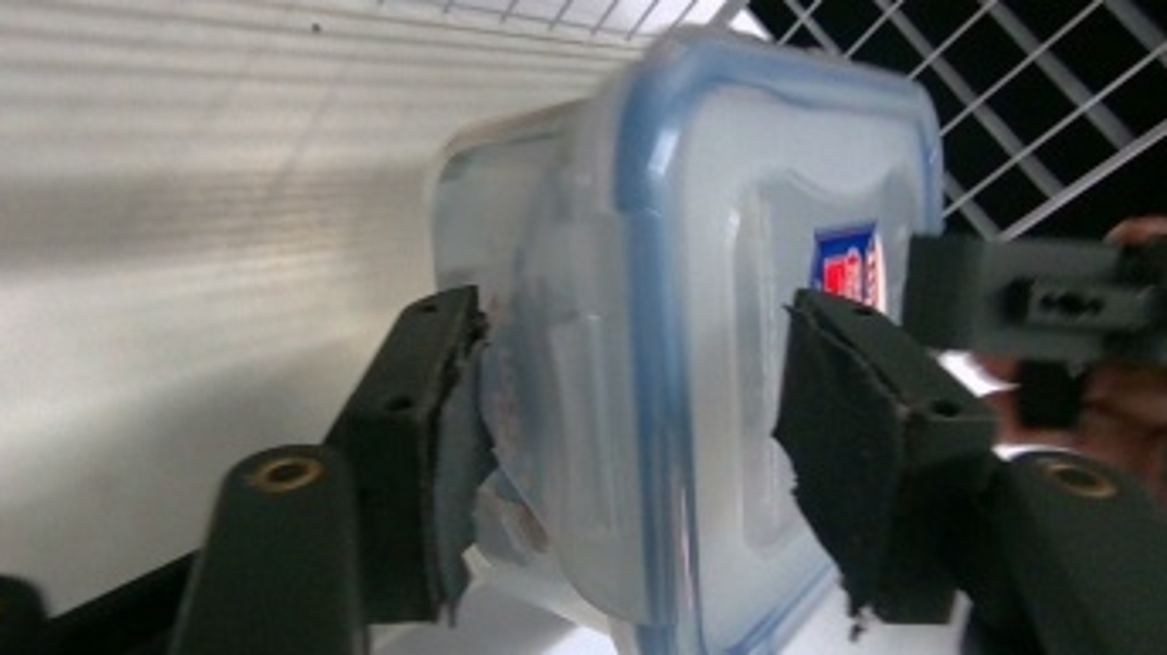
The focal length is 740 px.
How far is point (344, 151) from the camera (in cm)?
17.2
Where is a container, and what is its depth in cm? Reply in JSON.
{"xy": [703, 191], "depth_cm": 8.4}
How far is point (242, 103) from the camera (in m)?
0.161
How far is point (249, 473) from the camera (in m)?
0.066
